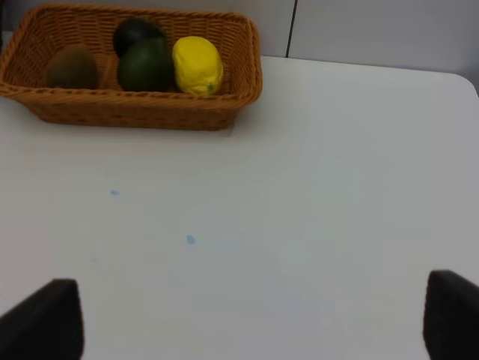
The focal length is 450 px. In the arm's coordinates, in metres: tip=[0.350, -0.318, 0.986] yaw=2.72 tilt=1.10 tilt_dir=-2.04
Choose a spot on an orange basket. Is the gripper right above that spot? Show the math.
Orange basket: at (143, 112)
Going straight down, the gripper lands: below the image
Gap right in the image ≈ -0.093 m
Gap up in the image ≈ 0.346 m
Image right, in the arm's axes = (cos(yaw), sin(yaw)) = (cos(2.72), sin(2.72)) = (-0.912, 0.409)
Image up, in the arm's axes = (-sin(yaw), cos(yaw)) = (-0.409, -0.912)
Move = gap right × image right + gap up × image up = -0.093 × (-0.912, 0.409) + 0.346 × (-0.409, -0.912) = (-0.057, -0.354) m
Target = tip + move = (0.350, -0.318) + (-0.057, -0.354) = (0.293, -0.672) m
Length of the move = √((-0.057)² + (-0.354)²) = 0.359 m
Lined up (within 0.02 m)? 0.359 ≥ 0.02, so no
